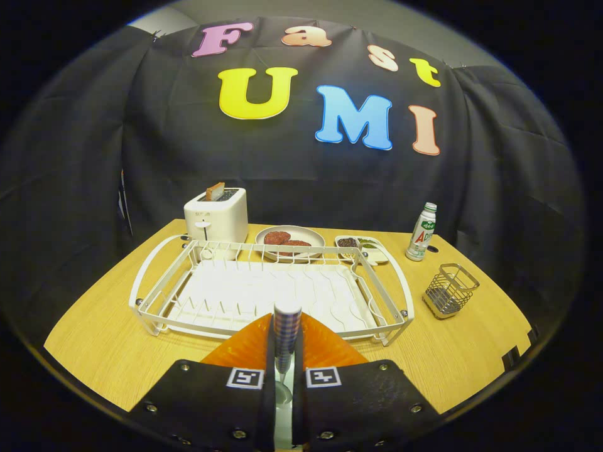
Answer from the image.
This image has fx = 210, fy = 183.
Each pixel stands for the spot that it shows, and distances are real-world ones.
**What is the distance between pixel (398, 206) and pixel (285, 175), measured point to point? Reply in plain English.**
0.535 m

**In this picture, how far from the camera is pixel (130, 157)? Reply in plain English.**
Depth: 0.614 m.

**pixel (270, 285) further from lens than pixel (127, 245)
Write 1 for yes and 0 for no.**
0

**Quick check: how far is pixel (127, 245) from pixel (159, 125)? Reply in plain English.**
0.672 m or so.

**Tell me the distance between pixel (130, 157) and pixel (342, 271). Reply in plain English.**
About 0.972 m.

